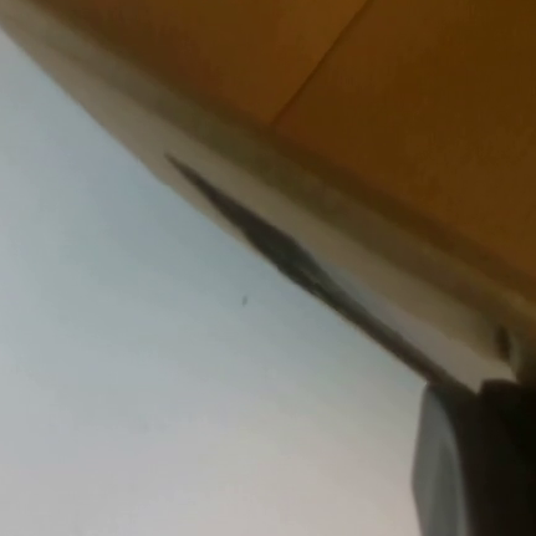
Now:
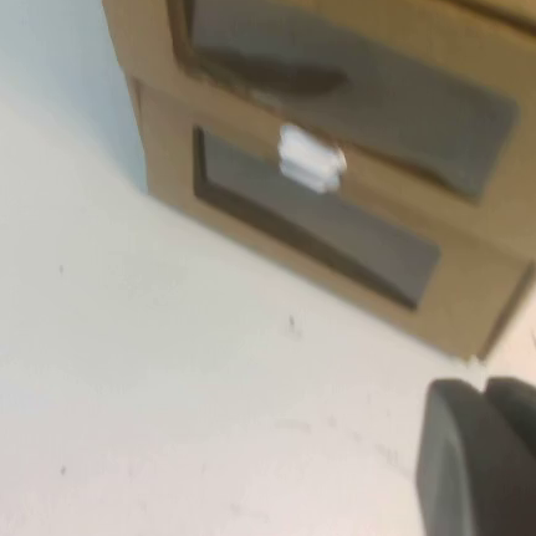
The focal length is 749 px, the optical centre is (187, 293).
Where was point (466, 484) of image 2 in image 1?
on the gripper
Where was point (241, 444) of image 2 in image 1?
out of view
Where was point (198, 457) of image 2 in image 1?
out of view
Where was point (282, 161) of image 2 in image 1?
out of view
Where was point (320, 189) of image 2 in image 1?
out of view
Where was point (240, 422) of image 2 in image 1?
out of view
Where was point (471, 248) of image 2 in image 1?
out of view
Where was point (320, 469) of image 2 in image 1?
out of view
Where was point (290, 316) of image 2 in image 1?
out of view
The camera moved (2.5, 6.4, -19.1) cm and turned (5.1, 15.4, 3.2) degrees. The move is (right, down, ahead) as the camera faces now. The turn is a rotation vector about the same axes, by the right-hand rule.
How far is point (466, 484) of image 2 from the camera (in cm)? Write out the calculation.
Match in image 1: it moves with the camera, so can't triangulate
Depth by eye ≈ 9.0 cm
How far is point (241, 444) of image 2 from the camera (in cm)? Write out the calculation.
Match in image 1: out of view, so can't triangulate
Depth by eye ≈ 51.2 cm
